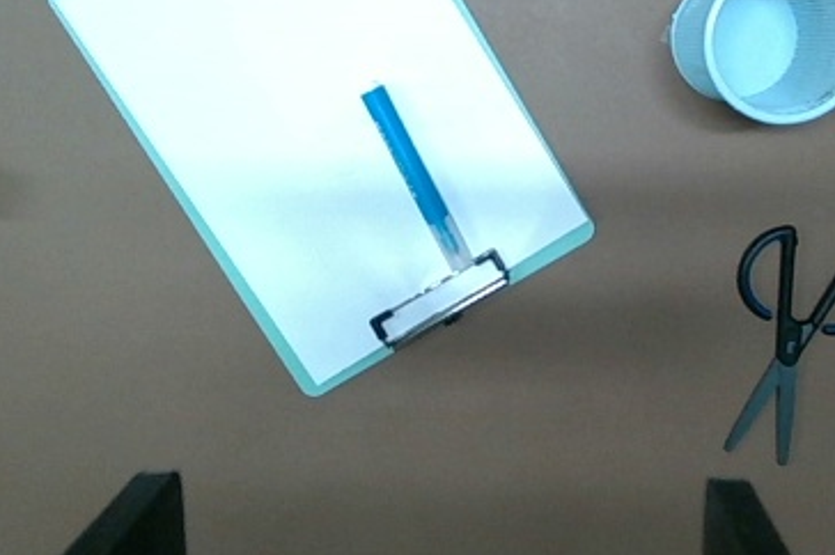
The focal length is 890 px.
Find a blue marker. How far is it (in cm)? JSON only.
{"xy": [411, 170], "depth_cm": 55.4}
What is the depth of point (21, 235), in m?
0.570
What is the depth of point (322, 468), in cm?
59.6
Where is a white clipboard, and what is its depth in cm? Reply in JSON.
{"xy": [244, 60], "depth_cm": 55.7}
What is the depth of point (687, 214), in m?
0.578
